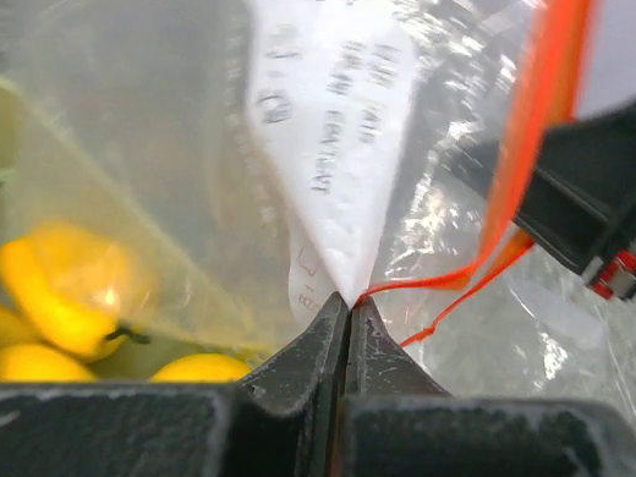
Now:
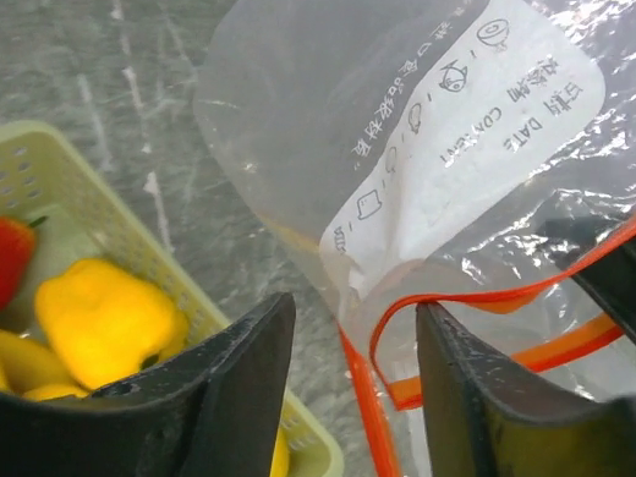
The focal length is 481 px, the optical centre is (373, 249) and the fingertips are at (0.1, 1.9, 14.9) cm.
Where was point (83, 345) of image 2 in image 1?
[55, 306]
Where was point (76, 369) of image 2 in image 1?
[47, 331]
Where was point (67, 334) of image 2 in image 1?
[37, 295]
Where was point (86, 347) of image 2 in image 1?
[58, 308]
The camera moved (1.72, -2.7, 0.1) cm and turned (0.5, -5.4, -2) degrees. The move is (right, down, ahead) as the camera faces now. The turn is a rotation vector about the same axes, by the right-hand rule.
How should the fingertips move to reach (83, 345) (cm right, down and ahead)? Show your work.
Match in image 1: (55, 306)
Lens distortion: small
Corrected for the turn = (55, 306) rotated by (-0.5, 5.4, 2) degrees = (115, 297)
Shift in y = 297 − 345 = -48 px
Pixels from centre = 297 − 249 = 48 px
Depth = (focal length × move down − pixels from centre × move ahead) / shift = (481 × (-2.7) − 48 × 0.1) / (-48) = (-1298.7 − 4.8) / (-48) = -1303.5 / (-48) = 27.2 cm
Right of the camera ≈ -16.6 cm
Down from the camera ≈ 5.5 cm
From the fingertips = (right, down, depth) − fingertips = (-16.6, 5.5, 27.2) − (0.1, 1.9, 14.9) = (-16.7, 3.6, 12.3) cm
Between the fingers? no
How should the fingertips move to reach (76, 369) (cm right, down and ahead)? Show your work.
Match in image 1: (47, 331)
Lens distortion: small
Corrected for the turn = (47, 331) rotated by (-0.5, 5.4, 2) degrees = (106, 321)
Shift in y = 321 − 369 = -48 px
Pixels from centre = 321 − 249 = 72 px
Depth = (focal length × move down − pixels from centre × move ahead) / shift = (481 × (-2.7) − 72 × 0.1) / (-48) = (-1298.7 − 7.2) / (-48) = -1305.9 / (-48) = 27.2 cm
Right of the camera ≈ -17.0 cm
Down from the camera ≈ 7.0 cm
From the fingertips = (right, down, depth) − fingertips = (-17.0, 7.0, 27.2) − (0.1, 1.9, 14.9) = (-17.1, 5.1, 12.3) cm
Between the fingers? no
